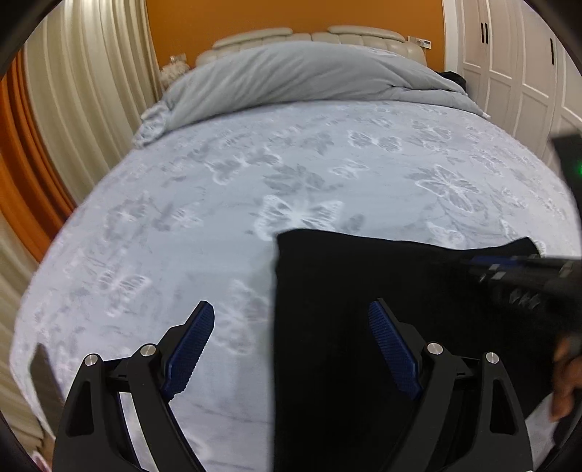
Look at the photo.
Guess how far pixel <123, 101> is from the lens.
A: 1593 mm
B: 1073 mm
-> B
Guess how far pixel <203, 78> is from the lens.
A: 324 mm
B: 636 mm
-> B
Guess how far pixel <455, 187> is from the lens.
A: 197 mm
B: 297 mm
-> B
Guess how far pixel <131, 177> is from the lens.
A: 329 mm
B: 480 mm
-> B
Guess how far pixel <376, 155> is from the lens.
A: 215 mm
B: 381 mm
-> B
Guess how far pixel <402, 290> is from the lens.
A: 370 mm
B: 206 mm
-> B
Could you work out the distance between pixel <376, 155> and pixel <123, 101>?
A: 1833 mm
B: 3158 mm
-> A
